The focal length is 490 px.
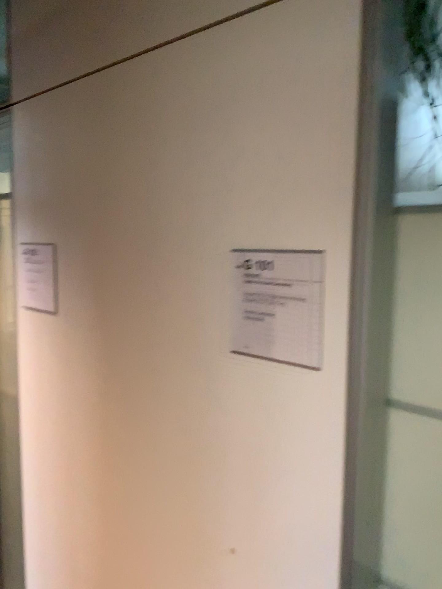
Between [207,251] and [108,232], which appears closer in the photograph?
[207,251]

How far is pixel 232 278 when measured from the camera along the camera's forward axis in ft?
3.27

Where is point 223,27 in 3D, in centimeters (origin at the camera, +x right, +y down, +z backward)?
(1, -52, -98)

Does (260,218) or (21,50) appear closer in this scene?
(260,218)

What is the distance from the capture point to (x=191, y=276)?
3.54ft

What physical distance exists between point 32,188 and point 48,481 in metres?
0.99

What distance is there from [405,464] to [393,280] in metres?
0.33

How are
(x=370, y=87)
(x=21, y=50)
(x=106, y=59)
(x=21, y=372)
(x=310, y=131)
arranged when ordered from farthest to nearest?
(x=21, y=372) > (x=21, y=50) > (x=106, y=59) > (x=310, y=131) > (x=370, y=87)

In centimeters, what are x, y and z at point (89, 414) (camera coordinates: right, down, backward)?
(-38, 37, -144)

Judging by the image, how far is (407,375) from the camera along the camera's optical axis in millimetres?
875

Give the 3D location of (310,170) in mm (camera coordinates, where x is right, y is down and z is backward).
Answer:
(160, -208, -863)

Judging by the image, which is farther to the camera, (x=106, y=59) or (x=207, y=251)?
(x=106, y=59)

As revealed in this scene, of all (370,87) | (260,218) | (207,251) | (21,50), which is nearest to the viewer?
(370,87)

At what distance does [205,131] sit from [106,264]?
1.60 feet

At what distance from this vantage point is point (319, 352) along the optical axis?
2.87 ft

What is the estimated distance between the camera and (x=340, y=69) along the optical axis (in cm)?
81

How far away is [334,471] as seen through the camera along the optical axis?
2.84 feet

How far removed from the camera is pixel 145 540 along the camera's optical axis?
4.23 feet

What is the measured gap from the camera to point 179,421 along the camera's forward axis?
3.75ft

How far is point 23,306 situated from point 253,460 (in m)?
1.07

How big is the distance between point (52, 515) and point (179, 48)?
1500 mm

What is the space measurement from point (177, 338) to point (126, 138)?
1.69 ft

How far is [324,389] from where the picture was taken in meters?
0.87
